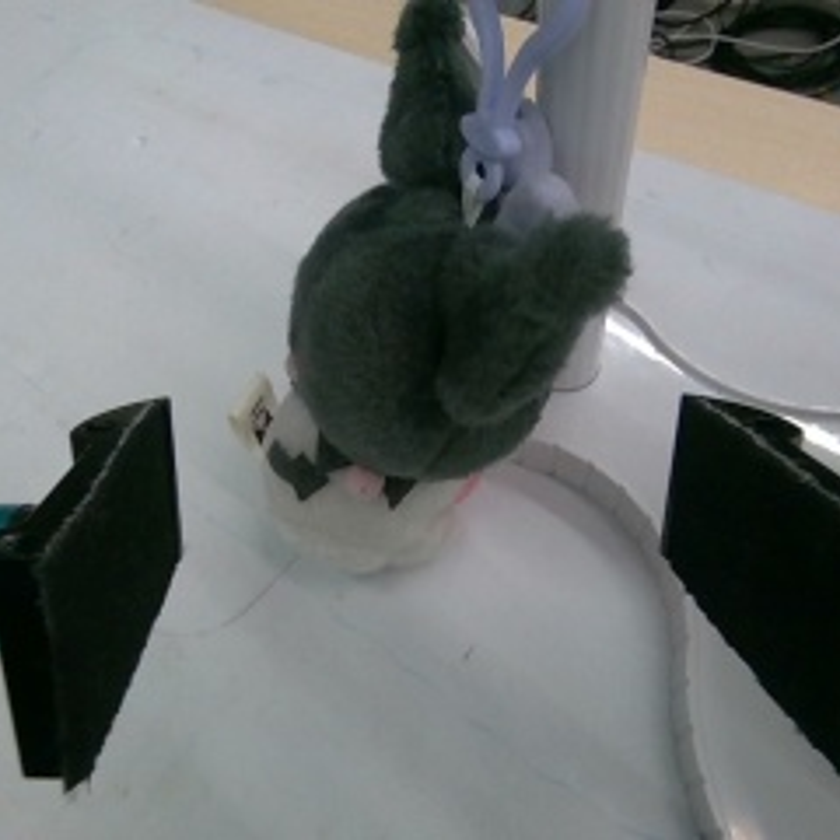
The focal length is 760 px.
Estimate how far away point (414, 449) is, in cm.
15.0
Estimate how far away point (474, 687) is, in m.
0.19
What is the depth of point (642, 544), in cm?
20.1
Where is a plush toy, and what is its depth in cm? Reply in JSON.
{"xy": [449, 299], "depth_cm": 13.0}
